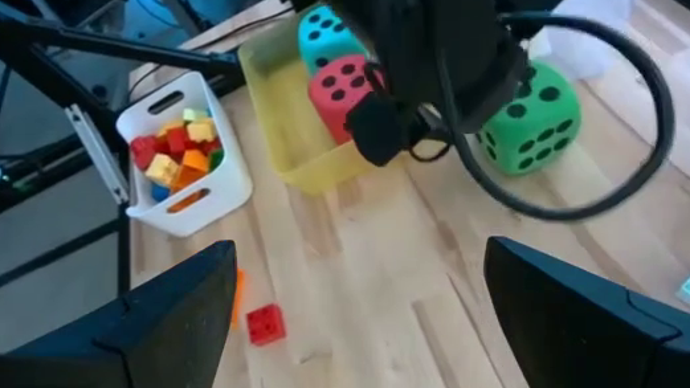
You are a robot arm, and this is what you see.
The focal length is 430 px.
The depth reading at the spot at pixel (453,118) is 9.8in.
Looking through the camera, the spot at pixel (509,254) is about 3.8in away.
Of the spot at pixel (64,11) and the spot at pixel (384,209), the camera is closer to the spot at pixel (384,209).
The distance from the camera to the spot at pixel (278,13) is 28.6in.
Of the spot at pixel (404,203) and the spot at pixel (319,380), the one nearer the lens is the spot at pixel (319,380).
